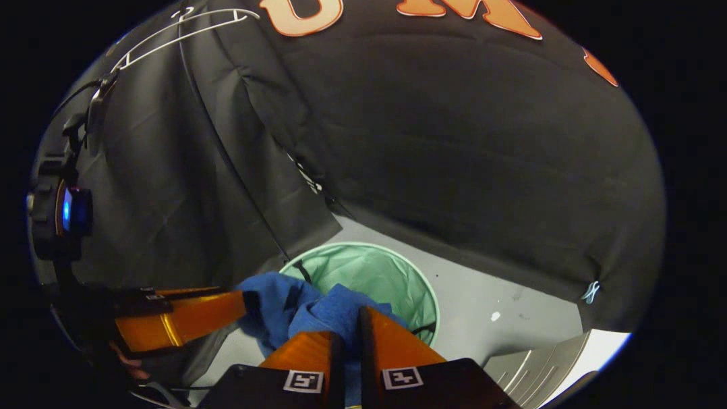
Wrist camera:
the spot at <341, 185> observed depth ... 838 millimeters
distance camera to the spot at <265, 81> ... 641 millimeters
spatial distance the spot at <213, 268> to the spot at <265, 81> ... 868 millimeters
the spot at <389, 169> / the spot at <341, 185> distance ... 230 millimeters
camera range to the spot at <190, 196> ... 589 millimeters
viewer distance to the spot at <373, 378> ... 62 millimeters
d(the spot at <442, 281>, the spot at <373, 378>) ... 648 millimeters
